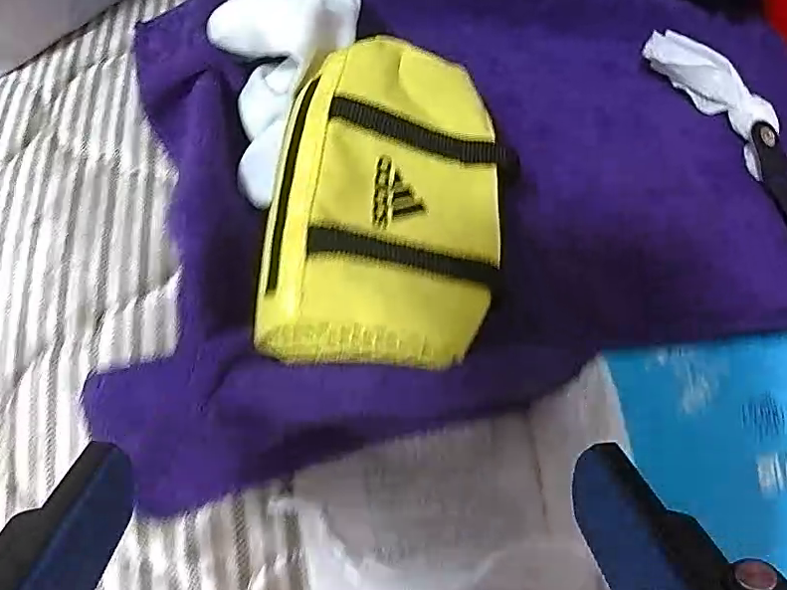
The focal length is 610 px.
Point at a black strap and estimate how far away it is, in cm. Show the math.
Location: (326, 241)
Edges: (307, 239), (498, 274)
Size in pixels = √((498 - 307)² + (274 - 239)²) = 194 px
Physical size ≈ 5.8 cm
Distance from the camera = focal length · physical size / size in pixels = 610 · 5.8 / 194 = 18.2 cm
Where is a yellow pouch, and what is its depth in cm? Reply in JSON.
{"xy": [382, 236], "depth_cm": 17.4}
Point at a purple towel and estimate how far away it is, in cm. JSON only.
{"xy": [642, 232], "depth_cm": 24.0}
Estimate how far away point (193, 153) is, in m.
0.206
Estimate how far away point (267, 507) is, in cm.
18.2
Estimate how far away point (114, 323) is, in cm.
20.9
